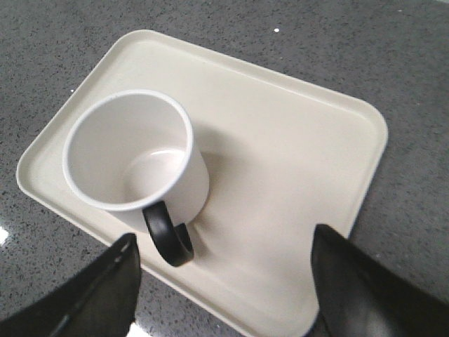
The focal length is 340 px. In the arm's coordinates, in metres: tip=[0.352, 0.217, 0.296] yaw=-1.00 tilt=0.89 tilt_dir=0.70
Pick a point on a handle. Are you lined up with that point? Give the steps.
Handle: pixel (172, 241)
Where the gripper would land if lowered straight down: (269, 313)
Offset right in the picture ~ -0.055 m
Offset up in the picture ~ 0.037 m
Picture right, in the arm's axes = (cos(yaw), sin(yaw)) = (cos(-1.00), sin(-1.00)) = (0.540, -0.841)
Picture up, in the arm's axes = (-sin(yaw), cos(yaw)) = (0.841, 0.540)
Move = offset right * picture right + offset up * picture up = -0.055 * (0.540, -0.841) + 0.037 * (0.841, 0.540) = (0.001, 0.066) m
New position = tip + move = (0.352, 0.217) + (0.001, 0.066) = (0.353, 0.283) m
Distance to move = sqrt(0.001**2 + 0.066**2) = 0.066 m
Lined up (within 0.02 m)? 0.066 >= 0.02, so no
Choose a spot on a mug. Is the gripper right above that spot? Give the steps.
Mug: pixel (133, 163)
Where the gripper would land if lowered straight down: (269, 313)
Offset right in the picture ~ -0.113 m
Offset up in the picture ~ 0.129 m
Picture right, in the arm's axes = (cos(yaw), sin(yaw)) = (cos(-1.00), sin(-1.00)) = (0.540, -0.841)
Picture up, in the arm's axes = (-sin(yaw), cos(yaw)) = (0.841, 0.540)
Move = offset right * picture right + offset up * picture up = -0.113 * (0.540, -0.841) + 0.129 * (0.841, 0.540) = (0.047, 0.165) m
New position = tip + move = (0.352, 0.217) + (0.047, 0.165) = (0.399, 0.382) m
Distance to move = sqrt(0.047**2 + 0.165**2) = 0.172 m
Lined up (within 0.02 m)? 0.172 >= 0.02, so no
